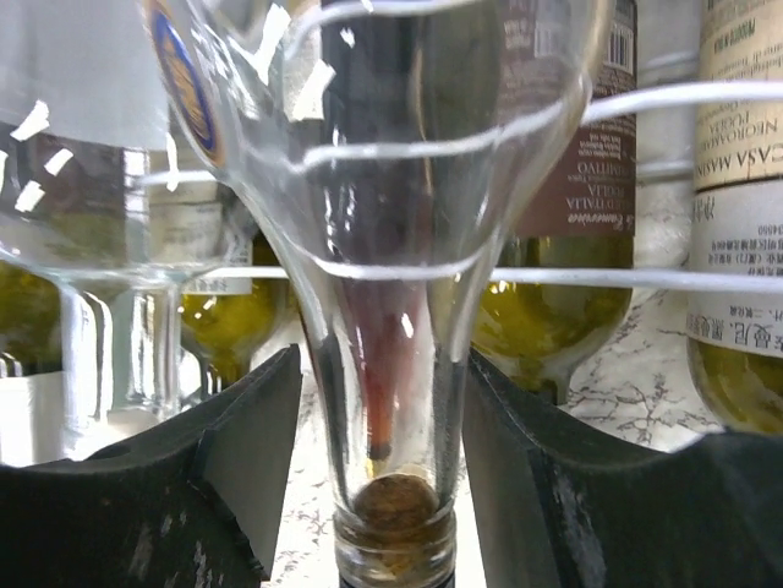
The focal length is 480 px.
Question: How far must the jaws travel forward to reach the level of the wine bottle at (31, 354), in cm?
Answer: About 2.5 centimeters, forward only.

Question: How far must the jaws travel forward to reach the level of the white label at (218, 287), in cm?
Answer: About 8.2 centimeters, forward only.

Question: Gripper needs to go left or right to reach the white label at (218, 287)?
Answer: left

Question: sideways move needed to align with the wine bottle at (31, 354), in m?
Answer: Close to 0.141 meters to the left.

